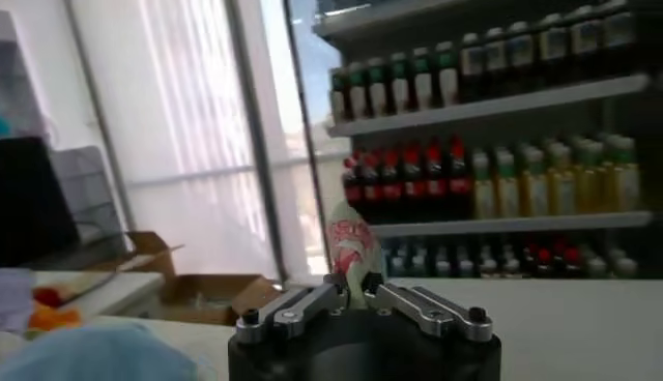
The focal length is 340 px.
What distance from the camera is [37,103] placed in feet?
8.185

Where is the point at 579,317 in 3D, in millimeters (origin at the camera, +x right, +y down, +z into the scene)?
(331, 162, 452)

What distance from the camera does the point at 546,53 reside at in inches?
37.85

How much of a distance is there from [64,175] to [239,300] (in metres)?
1.523

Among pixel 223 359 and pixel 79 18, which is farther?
pixel 79 18

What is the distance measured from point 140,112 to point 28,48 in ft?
3.461

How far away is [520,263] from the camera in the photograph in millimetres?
1115

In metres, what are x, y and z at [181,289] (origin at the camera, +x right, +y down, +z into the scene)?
(-1.024, 0.636, 2.325)

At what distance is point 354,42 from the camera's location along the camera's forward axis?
1378mm

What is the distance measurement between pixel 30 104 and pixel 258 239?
197.2 centimetres

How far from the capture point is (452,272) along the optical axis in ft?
3.866

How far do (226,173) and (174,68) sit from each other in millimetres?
721

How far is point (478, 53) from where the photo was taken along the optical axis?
3.322ft

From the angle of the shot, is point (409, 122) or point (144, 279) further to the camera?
point (409, 122)

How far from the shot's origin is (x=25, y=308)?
0.633m

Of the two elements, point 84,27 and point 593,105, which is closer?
point 593,105

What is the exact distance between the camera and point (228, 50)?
1.971 m

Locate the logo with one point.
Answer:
(350,240)
